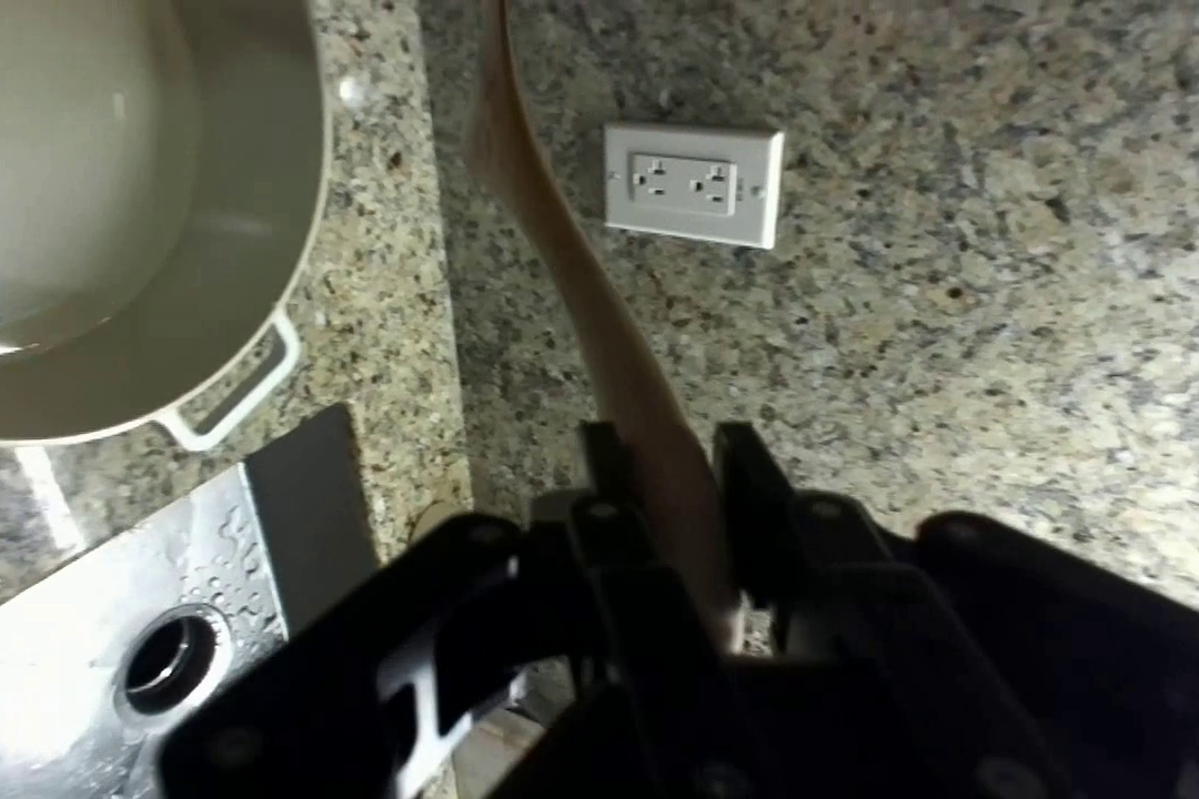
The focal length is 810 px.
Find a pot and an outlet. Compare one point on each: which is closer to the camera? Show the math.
Pot: at (69, 145), depth: about 37.6 cm
Outlet: at (691, 175), depth: about 49.8 cm
Comparison: 37.6 < 49.8
Answer: pot
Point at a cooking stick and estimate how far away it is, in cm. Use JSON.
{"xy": [676, 486], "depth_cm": 15.0}
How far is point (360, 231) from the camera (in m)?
0.567
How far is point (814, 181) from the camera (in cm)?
46.6
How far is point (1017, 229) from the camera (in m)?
0.421
